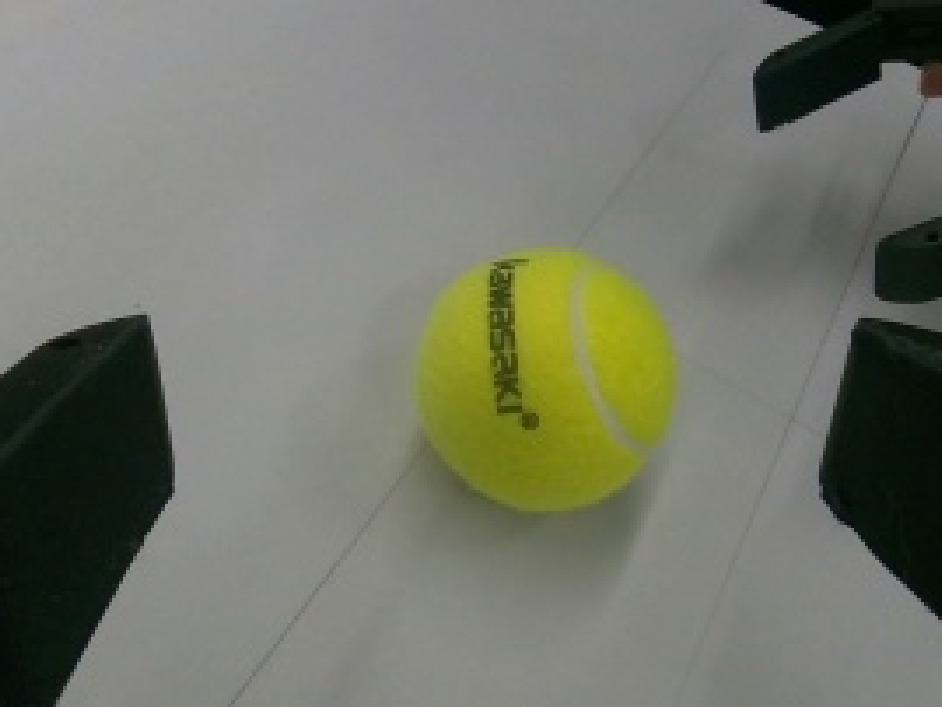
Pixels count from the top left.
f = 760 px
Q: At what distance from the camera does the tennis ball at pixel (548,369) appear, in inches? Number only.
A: 6.5
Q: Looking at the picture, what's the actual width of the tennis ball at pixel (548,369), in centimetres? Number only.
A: 6.1
